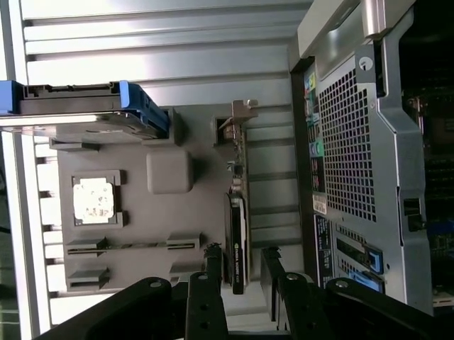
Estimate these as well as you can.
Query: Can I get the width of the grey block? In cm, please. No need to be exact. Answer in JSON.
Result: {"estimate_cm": 3}
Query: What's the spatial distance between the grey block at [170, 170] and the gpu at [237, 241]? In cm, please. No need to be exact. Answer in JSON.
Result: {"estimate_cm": 10}
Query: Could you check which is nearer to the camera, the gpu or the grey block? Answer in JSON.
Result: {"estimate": "grey block"}
